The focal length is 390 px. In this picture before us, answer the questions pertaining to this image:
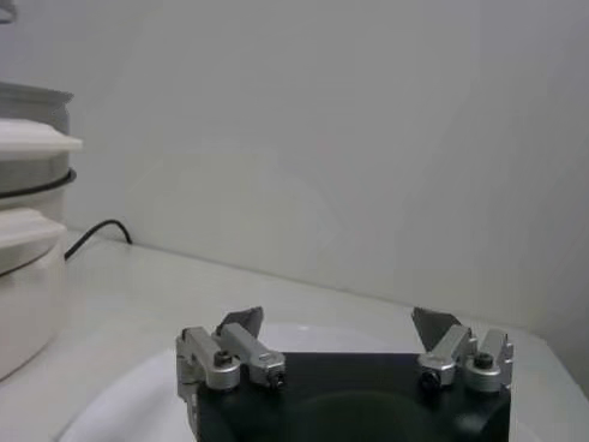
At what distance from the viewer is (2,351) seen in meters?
0.301

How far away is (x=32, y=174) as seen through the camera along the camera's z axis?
0.295 m

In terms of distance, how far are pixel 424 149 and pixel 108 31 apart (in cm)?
48.9

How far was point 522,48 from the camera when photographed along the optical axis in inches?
17.13

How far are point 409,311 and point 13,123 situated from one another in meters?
0.461

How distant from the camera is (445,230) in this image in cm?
50.2

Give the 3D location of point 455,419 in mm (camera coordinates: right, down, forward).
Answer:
(52, 64, 121)

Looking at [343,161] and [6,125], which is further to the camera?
[343,161]

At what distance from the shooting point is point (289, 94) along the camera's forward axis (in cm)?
53.2

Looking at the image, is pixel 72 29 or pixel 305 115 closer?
pixel 305 115

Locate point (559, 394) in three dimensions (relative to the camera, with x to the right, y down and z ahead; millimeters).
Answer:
(267, 174, 374)

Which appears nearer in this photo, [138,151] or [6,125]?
[6,125]

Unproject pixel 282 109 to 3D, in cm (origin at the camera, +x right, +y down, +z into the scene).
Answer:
(-1.5, -15.1, 53.9)

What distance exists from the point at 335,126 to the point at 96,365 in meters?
0.377

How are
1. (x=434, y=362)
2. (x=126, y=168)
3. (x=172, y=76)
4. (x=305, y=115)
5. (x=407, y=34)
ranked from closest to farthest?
(x=434, y=362) < (x=407, y=34) < (x=305, y=115) < (x=172, y=76) < (x=126, y=168)

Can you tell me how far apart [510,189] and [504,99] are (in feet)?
0.356

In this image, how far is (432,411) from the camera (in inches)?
4.96

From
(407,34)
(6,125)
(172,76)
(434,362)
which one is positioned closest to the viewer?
(434,362)

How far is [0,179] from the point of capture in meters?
0.269

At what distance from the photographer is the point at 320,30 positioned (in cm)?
50.3

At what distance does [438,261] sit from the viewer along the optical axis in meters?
0.512

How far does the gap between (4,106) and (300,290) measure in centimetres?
38.4

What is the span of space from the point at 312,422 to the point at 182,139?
53.2 cm
